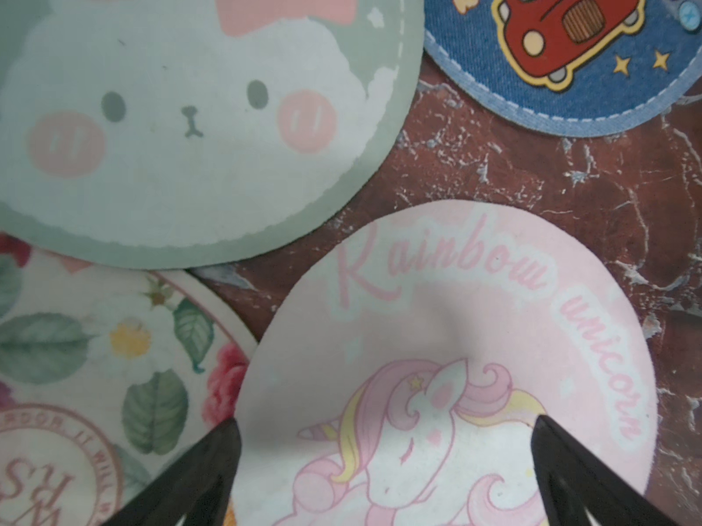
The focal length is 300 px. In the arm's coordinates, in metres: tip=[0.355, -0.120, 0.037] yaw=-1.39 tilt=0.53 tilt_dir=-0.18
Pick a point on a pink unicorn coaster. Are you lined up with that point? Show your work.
Pink unicorn coaster: pixel (460, 324)
Where the gripper would land: (374, 400)
Gap right in the picture ≈ 0.035 m
Gap up in the picture ≈ 0.027 m
Picture right, in the arm's axes = (cos(yaw), sin(yaw)) = (cos(-1.39), sin(-1.39)) = (0.180, -0.984)
Picture up, in the arm's axes = (-sin(yaw), cos(yaw)) = (0.984, 0.180)
Move = gap right × picture right + gap up × picture up = 0.035 × (0.180, -0.984) + 0.027 × (0.984, 0.180) = (0.033, -0.030) m
Goal = tip + move = (0.355, -0.120) + (0.033, -0.030) = (0.388, -0.150) m
Length of the move = √(0.033² + (-0.030)²) = 0.045 m
Lined up (within 0.02 m)? 0.045 ≥ 0.02, so no
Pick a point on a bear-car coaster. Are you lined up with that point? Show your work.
Bear-car coaster: pixel (577, 68)
Where the gripper would land: (374, 400)
Gap right in the picture ≈ 0.088 m
Gap up in the picture ≈ 0.129 m
Picture right, in the arm's axes = (cos(yaw), sin(yaw)) = (cos(-1.39), sin(-1.39)) = (0.180, -0.984)
Picture up, in the arm's axes = (-sin(yaw), cos(yaw)) = (0.984, 0.180)
Move = gap right × picture right + gap up × picture up = 0.088 × (0.180, -0.984) + 0.129 × (0.984, 0.180) = (0.143, -0.063) m
Goal = tip + move = (0.355, -0.120) + (0.143, -0.063) = (0.498, -0.183) m
Length of the move = √(0.143² + (-0.063)²) = 0.156 m
Lined up (within 0.02 m)? 0.156 ≥ 0.02, so no
